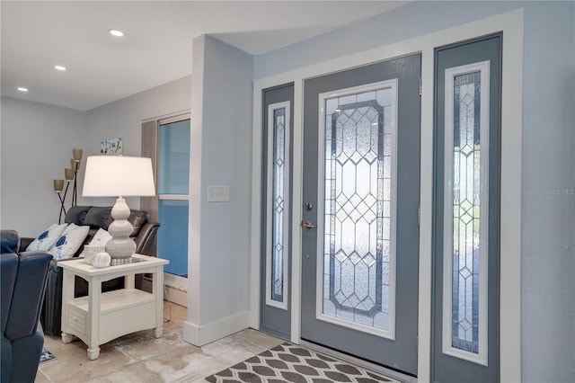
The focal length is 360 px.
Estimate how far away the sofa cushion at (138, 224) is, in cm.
337.1
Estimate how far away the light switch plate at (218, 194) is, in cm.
276.6
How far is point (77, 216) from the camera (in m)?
3.957
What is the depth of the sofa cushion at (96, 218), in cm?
361.5
